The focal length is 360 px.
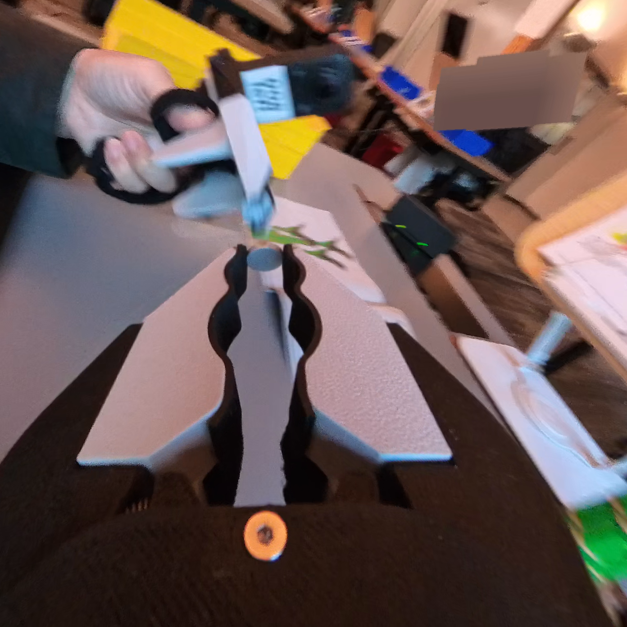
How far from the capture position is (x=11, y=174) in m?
0.255

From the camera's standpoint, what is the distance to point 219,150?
0.562 feet

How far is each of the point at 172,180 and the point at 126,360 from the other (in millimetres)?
189

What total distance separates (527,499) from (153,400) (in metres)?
0.068

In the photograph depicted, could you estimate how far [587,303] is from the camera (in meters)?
0.402

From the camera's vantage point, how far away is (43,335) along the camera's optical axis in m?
0.211

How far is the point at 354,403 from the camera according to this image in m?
0.077

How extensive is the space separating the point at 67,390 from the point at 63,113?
253mm

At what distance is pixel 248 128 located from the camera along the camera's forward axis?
6.52 inches

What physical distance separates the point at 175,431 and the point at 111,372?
0.91 inches

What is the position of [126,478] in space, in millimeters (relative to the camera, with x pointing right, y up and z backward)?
(-32, -28, -60)

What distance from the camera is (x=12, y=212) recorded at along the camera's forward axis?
0.790ft

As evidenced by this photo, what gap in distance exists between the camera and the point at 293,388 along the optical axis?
30.2 cm

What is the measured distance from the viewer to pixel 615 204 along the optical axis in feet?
1.428

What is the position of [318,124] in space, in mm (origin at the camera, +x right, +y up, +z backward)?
(2, 279, -512)

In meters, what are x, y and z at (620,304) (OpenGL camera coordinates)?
(0.292, 0.013, -0.394)
